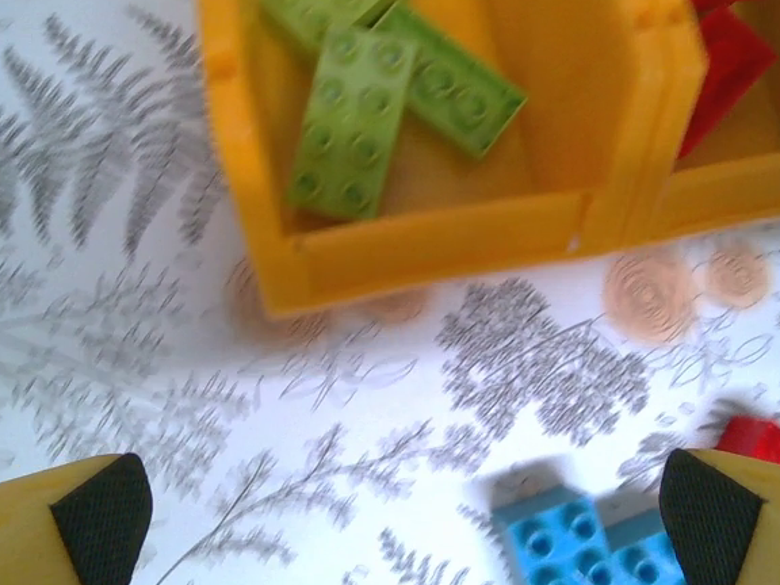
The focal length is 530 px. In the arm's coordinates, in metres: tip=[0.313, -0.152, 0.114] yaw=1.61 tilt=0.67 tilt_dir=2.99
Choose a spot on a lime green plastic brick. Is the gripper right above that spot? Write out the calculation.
Lime green plastic brick: pixel (363, 79)
Where the gripper would land: (360, 434)
Gap right in the picture ≈ -0.002 m
Gap up in the picture ≈ 0.119 m
Picture right, in the arm's axes = (cos(yaw), sin(yaw)) = (cos(1.61), sin(1.61)) = (-0.039, 0.999)
Picture up, in the arm's axes = (-sin(yaw), cos(yaw)) = (-0.999, -0.039)
Move = gap right × picture right + gap up × picture up = -0.002 × (-0.039, 0.999) + 0.119 × (-0.999, -0.039) = (-0.119, -0.007) m
New position = tip + move = (0.313, -0.152) + (-0.119, -0.007) = (0.194, -0.159) m
Length of the move = √((-0.119)² + (-0.007)²) = 0.119 m
Lined up (within 0.02 m)? 0.119 ≥ 0.02, so no
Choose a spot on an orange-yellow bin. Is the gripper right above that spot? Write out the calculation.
Orange-yellow bin: pixel (597, 35)
Where the gripper would land: (360, 434)
Gap right in the picture ≈ 0.065 m
Gap up in the picture ≈ 0.118 m
Picture right, in the arm's axes = (cos(yaw), sin(yaw)) = (cos(1.61), sin(1.61)) = (-0.039, 0.999)
Picture up, in the arm's axes = (-sin(yaw), cos(yaw)) = (-0.999, -0.039)
Move = gap right × picture right + gap up × picture up = 0.065 × (-0.039, 0.999) + 0.118 × (-0.999, -0.039) = (-0.120, 0.060) m
New position = tip + move = (0.313, -0.152) + (-0.120, 0.060) = (0.193, -0.092) m
Length of the move = √((-0.120)² + 0.060²) = 0.134 m
Lined up (within 0.02 m)? 0.134 ≥ 0.02, so no
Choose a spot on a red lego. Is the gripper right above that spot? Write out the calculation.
Red lego: pixel (750, 438)
Where the gripper would land: (360, 434)
Gap right in the picture ≈ 0.146 m
Gap up in the picture ≈ -0.004 m
Picture right, in the arm's axes = (cos(yaw), sin(yaw)) = (cos(1.61), sin(1.61)) = (-0.039, 0.999)
Picture up, in the arm's axes = (-sin(yaw), cos(yaw)) = (-0.999, -0.039)
Move = gap right × picture right + gap up × picture up = 0.146 × (-0.039, 0.999) + (-0.004) × (-0.999, -0.039) = (-0.002, 0.146) m
New position = tip + move = (0.313, -0.152) + (-0.002, 0.146) = (0.311, -0.006) m
Length of the move = √((-0.002)² + 0.146²) = 0.146 m
Lined up (within 0.02 m)? 0.146 ≥ 0.02, so no
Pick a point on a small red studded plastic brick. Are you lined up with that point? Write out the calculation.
Small red studded plastic brick: pixel (738, 56)
Where the gripper would land: (360, 434)
Gap right in the picture ≈ 0.149 m
Gap up in the picture ≈ 0.145 m
Picture right, in the arm's axes = (cos(yaw), sin(yaw)) = (cos(1.61), sin(1.61)) = (-0.039, 0.999)
Picture up, in the arm's axes = (-sin(yaw), cos(yaw)) = (-0.999, -0.039)
Move = gap right × picture right + gap up × picture up = 0.149 × (-0.039, 0.999) + 0.145 × (-0.999, -0.039) = (-0.151, 0.143) m
New position = tip + move = (0.313, -0.152) + (-0.151, 0.143) = (0.162, -0.009) m
Length of the move = √((-0.151)² + 0.143²) = 0.208 m
Lined up (within 0.02 m)? 0.208 ≥ 0.02, so no
